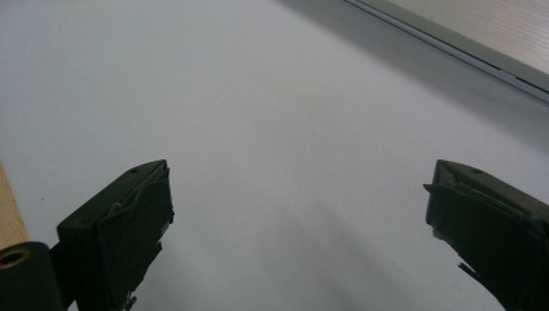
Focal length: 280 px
Relative to the camera, the point at [51, 176] sits at a depth of 16 centimetres.
The range from the camera to the point at [140, 153] is 16 centimetres.
The z-distance from the camera to the point at [21, 122] is 18 centimetres.
The vector from the point at [21, 122] to the point at [51, 176] has a length of 5 centimetres.
From the point at [290, 166] to the point at [67, 145] it is 13 centimetres.
The distance between the lens and the point at [333, 241] is 13 centimetres.
